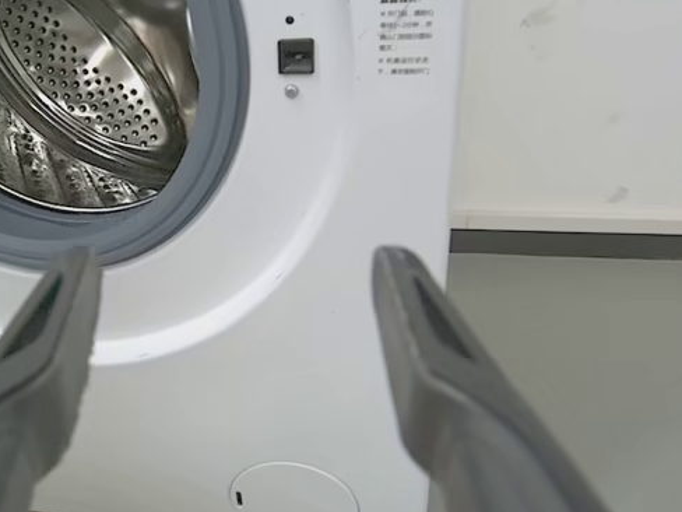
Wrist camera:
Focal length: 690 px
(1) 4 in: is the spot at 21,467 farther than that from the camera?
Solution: no
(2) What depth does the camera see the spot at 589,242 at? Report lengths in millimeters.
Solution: 1131
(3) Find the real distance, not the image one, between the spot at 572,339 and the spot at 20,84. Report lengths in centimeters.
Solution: 79.4
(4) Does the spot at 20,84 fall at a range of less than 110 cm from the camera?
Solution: yes
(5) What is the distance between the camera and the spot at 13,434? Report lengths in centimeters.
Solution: 7.7
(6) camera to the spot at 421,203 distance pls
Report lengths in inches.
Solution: 17.9
